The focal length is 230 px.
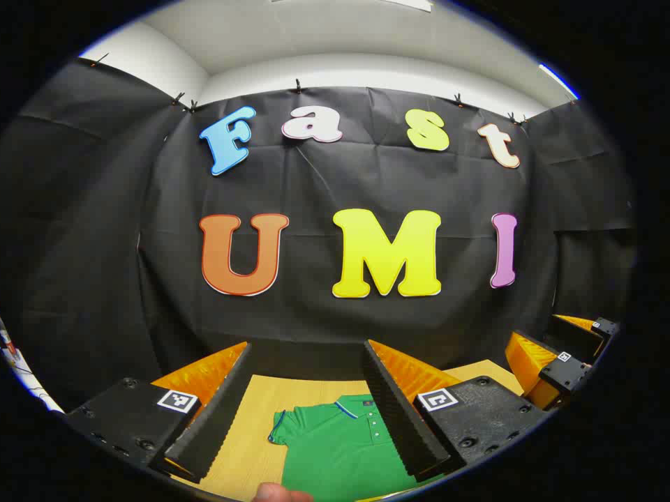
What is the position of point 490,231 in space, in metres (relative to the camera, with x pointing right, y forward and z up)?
(0.544, 0.635, 0.077)

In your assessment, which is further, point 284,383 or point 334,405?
point 284,383

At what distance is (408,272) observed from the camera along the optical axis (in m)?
0.650

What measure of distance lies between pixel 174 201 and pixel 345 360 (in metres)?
0.860

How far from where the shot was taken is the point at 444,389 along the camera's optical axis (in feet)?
0.229

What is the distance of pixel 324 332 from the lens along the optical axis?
640 millimetres

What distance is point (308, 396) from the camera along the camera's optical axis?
1.712ft

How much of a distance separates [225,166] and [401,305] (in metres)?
0.811

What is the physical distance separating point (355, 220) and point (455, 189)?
40.1 centimetres

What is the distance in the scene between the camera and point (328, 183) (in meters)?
0.692

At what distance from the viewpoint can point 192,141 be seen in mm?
689

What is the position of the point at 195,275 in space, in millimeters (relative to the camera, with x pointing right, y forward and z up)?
(-462, 634, -90)

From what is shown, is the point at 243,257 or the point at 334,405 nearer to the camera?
the point at 334,405

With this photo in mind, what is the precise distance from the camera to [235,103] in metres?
0.725

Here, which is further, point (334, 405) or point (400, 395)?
point (334, 405)

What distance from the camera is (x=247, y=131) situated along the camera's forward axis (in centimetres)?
71.2

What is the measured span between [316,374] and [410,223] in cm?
63.6
